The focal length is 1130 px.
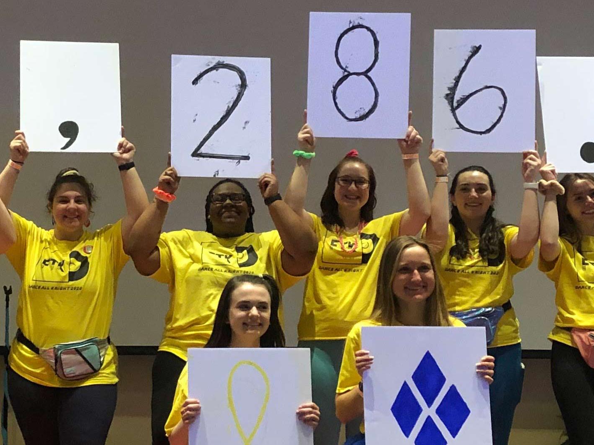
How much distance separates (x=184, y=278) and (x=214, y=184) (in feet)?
4.38

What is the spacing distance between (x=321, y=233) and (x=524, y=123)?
78cm

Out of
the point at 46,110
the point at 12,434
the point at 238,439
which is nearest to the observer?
the point at 238,439

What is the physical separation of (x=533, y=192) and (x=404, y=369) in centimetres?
110

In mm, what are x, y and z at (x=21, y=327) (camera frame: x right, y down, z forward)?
(-874, 333, 3513)

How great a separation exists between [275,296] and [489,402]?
68 centimetres

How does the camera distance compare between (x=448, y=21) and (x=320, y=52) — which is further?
(x=448, y=21)

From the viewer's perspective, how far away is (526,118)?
3852 millimetres

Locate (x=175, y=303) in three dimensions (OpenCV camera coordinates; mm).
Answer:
(-393, 263, 3614)

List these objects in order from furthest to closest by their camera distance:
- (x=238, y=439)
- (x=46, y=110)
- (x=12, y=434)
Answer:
(x=12, y=434) > (x=46, y=110) > (x=238, y=439)

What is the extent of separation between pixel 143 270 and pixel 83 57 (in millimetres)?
751

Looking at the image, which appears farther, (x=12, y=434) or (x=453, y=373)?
(x=12, y=434)

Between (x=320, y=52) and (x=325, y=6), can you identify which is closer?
(x=320, y=52)

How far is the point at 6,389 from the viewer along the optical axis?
12.8 feet

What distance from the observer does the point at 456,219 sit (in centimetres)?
389

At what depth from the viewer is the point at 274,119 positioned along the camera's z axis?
5.10 m

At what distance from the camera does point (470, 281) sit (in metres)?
3.73

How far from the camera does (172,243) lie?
3687 millimetres

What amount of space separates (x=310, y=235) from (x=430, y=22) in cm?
195

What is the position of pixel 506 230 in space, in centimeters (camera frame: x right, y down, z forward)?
(70, 3, 388)

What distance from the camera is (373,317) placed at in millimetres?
3149

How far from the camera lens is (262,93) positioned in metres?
3.76

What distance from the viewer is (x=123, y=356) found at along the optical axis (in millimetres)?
5057
